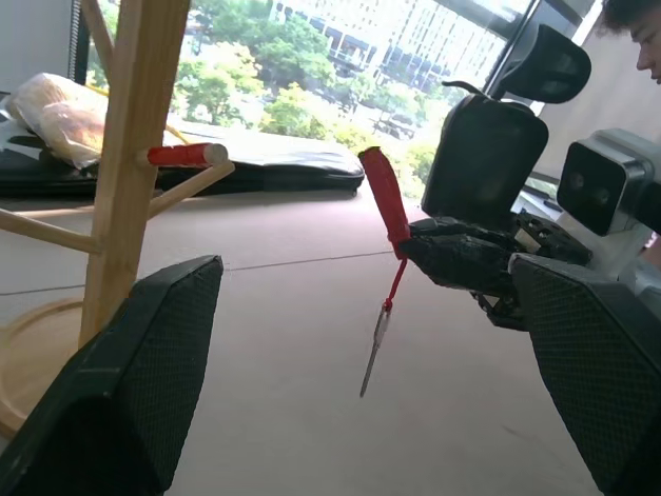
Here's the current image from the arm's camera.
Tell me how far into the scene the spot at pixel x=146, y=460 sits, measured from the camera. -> It's 2.5 in away.
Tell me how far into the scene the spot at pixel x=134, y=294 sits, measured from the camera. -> It's 2.9 in away.
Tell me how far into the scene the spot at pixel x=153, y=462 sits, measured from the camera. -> It's 2.6 in away.
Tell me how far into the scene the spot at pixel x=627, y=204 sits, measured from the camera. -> It's 7.9 in away.
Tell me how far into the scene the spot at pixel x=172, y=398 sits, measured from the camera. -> It's 2.8 in away.
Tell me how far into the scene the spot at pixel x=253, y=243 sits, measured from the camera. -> It's 18.2 in away.
